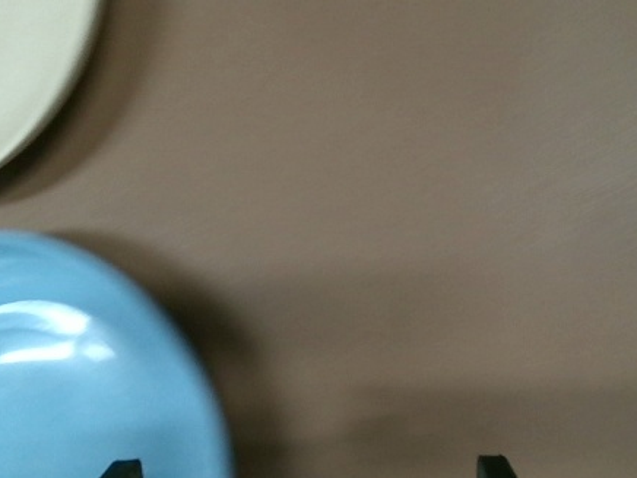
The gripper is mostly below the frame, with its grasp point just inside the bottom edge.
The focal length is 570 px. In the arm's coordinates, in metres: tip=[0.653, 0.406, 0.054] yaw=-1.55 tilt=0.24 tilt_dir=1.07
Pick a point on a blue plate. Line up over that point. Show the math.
Blue plate: at (32, 370)
Going straight down, the gripper lands at: (352, 411)
Gap right in the image ≈ -0.139 m
Gap up in the image ≈ 0.014 m
Image right, in the arm's axes = (cos(yaw), sin(yaw)) = (cos(-1.55), sin(-1.55)) = (0.021, -1.000)
Image up, in the arm's axes = (-sin(yaw), cos(yaw)) = (1.000, 0.021)
Move = gap right * image right + gap up * image up = -0.139 * (0.021, -1.000) + 0.014 * (1.000, 0.021) = (0.011, 0.139) m
New position = tip + move = (0.653, 0.406) + (0.011, 0.139) = (0.664, 0.545) m
Length of the move = sqrt(0.011^2 + 0.139^2) = 0.139 m
Lined up before the move (within 0.02 m)? 0.139 >= 0.02, so no
